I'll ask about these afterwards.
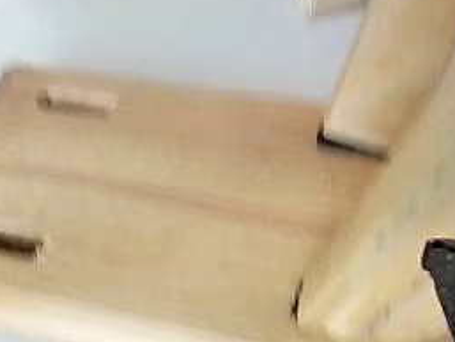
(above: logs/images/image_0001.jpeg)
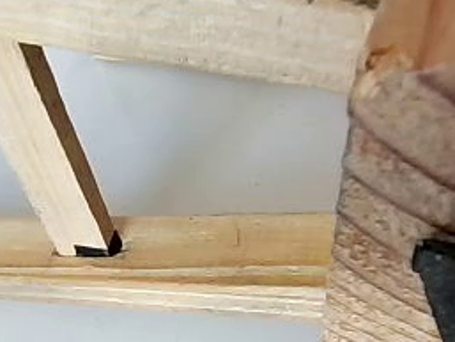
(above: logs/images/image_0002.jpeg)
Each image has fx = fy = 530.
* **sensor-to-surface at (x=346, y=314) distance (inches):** 5
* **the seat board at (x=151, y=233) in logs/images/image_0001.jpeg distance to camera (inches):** 9
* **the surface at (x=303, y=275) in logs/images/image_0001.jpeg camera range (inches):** 8
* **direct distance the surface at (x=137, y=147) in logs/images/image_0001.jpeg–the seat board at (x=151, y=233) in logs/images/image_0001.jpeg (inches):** 2
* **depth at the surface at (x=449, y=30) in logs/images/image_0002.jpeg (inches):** 3
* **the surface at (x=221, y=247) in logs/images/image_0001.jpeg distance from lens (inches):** 9
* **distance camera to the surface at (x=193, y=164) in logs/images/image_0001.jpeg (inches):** 10
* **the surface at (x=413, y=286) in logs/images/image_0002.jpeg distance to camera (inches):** 4
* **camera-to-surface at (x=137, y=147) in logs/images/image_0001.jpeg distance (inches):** 10
